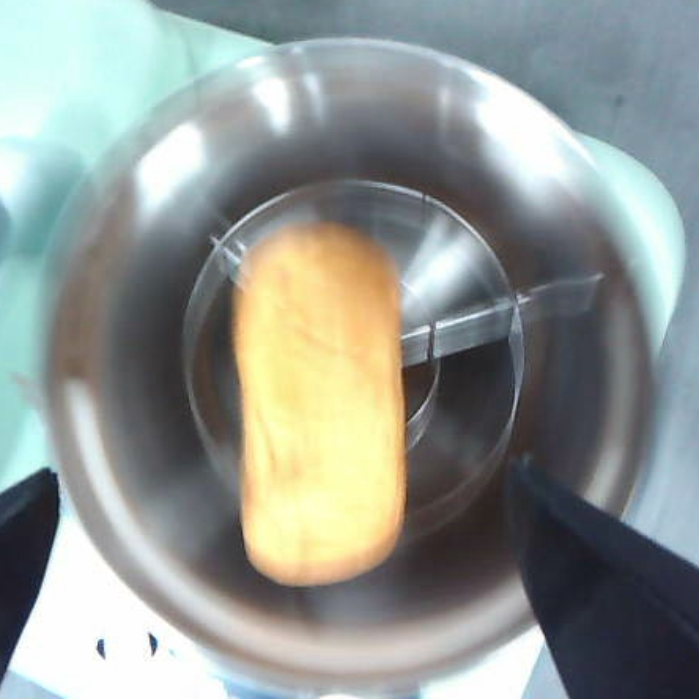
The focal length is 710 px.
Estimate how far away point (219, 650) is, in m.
0.185
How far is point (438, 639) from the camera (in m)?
0.174
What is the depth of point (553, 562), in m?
0.103
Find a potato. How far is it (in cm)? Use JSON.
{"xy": [317, 298], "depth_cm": 18.2}
